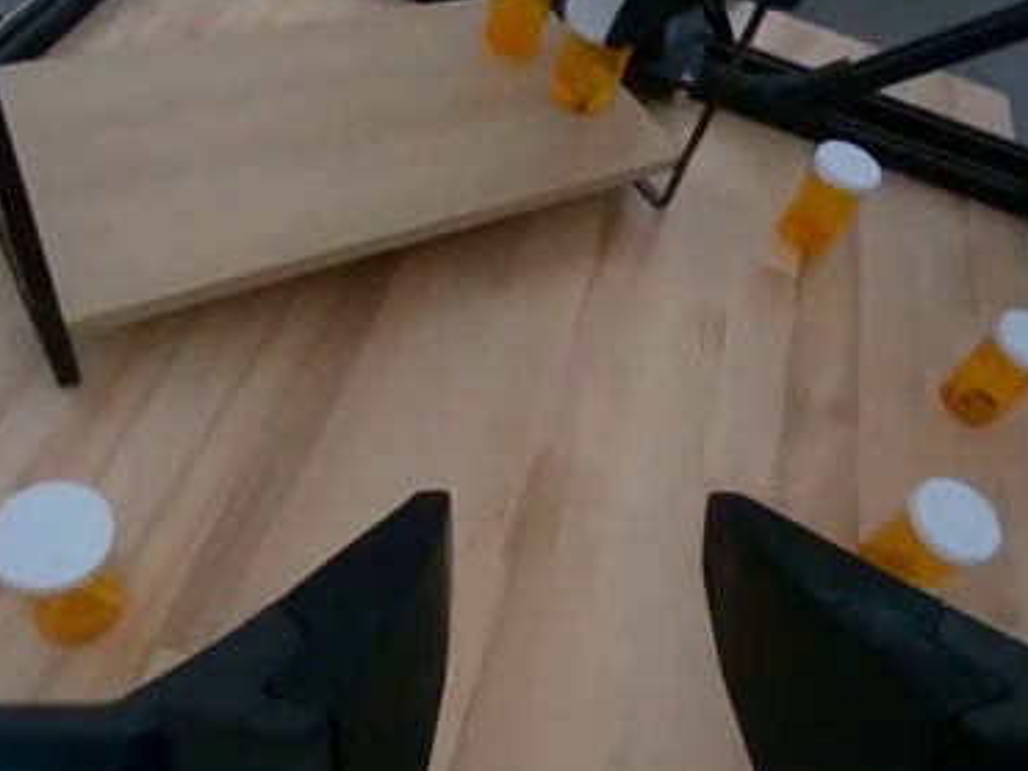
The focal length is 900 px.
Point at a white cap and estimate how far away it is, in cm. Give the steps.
Location: (51, 528)
Opposite edges: (48, 483), (48, 592)
Span in pixels = 592 − 483 = 109 px
Real span ≈ 4.3 cm
Depth = focal length × real span / span in pixels = 900 × 4.3 / 109 = 35.5 cm
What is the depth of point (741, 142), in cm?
70.2
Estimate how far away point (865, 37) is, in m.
2.584
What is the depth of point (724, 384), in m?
0.548
